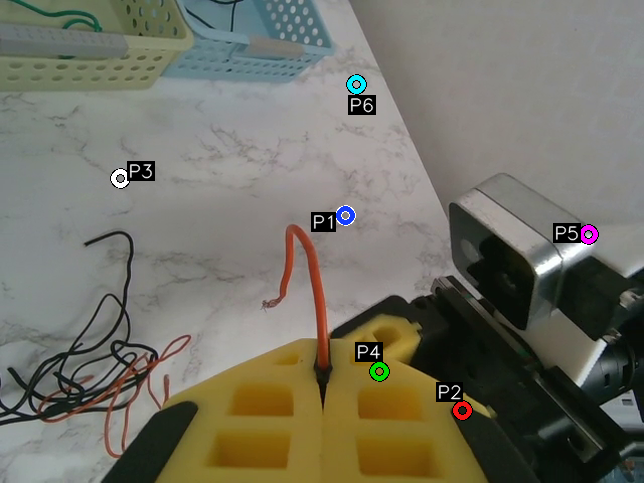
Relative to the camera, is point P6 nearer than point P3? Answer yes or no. no
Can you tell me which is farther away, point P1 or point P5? point P1
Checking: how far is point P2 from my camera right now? 0.063 metres
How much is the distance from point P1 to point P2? 0.465 metres
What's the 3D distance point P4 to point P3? 0.334 metres
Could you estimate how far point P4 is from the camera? 0.075 metres
